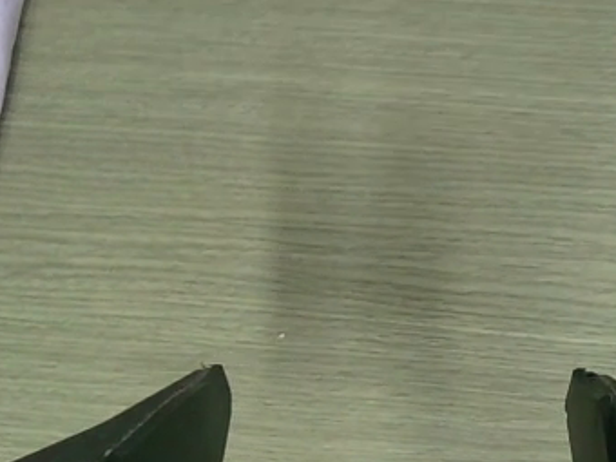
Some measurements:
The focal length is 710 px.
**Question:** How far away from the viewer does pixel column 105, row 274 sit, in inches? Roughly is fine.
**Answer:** 11in

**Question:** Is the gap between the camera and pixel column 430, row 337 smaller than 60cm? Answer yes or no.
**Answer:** yes

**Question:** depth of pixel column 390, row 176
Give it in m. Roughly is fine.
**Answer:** 0.25m

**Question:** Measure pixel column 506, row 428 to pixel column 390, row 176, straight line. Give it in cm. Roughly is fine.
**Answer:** 10cm

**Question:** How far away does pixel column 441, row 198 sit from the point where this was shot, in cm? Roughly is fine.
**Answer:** 25cm

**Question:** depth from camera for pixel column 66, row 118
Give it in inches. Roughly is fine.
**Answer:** 11in

